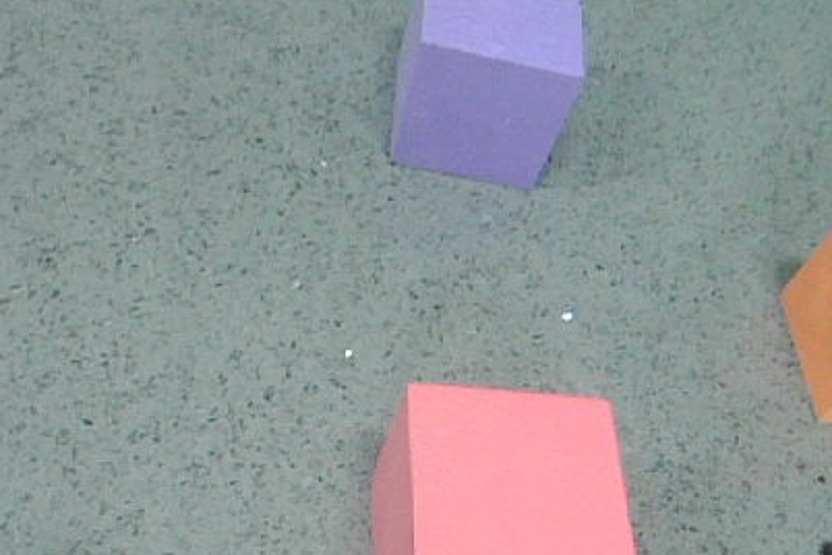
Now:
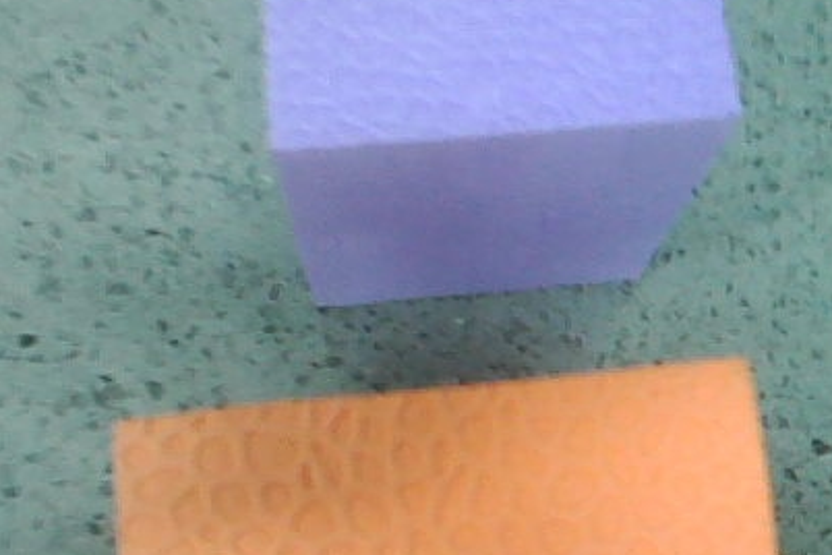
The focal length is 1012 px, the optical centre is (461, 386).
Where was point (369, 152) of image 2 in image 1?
[455, 57]
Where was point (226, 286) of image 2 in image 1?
[350, 145]
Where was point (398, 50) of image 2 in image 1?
[470, 31]
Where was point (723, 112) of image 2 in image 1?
[578, 78]
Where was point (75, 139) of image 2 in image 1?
[292, 77]
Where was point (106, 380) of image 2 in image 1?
[292, 163]
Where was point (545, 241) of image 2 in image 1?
[500, 141]
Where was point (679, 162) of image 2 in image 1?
[560, 102]
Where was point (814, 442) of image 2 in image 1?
[596, 265]
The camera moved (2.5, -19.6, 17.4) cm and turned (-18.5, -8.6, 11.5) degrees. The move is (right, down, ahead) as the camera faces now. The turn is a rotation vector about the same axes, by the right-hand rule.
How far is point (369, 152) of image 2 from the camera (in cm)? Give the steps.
Same point in image 1: (455, 57)
Lens distortion: small
Corrected for the turn = (455, 57) rotated by (18.5, 8.6, -11.5) degrees = (506, -372)
Disparity in y = -372 - 152 = -524 px
Pixels from centre = -372 - 386 = -758 px
Depth = (focal length × move down - pixels from centre × move ahead) / disparity = (1012 × (-19.6) - (-758) × 17.4) / (-524) = (-19835.2 - (-13189.2)) / (-524) = -6646 / (-524) = 12.7 cm
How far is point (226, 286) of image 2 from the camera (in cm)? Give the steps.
Same point in image 1: (350, 145)
Lens distortion: small
Corrected for the turn = (350, 145) rotated by (18.5, 8.6, -11.5) degrees = (410, -221)
Disparity in y = -221 - 286 = -507 px
Pixels from centre = -221 - 386 = -607 px
Depth = (focal length × move down - pixels from centre × move ahead) / disparity = (1012 × (-19.6) - (-607) × 17.4) / (-507) = (-19835.2 - (-10561.8)) / (-507) = -9273.4 / (-507) = 18.3 cm
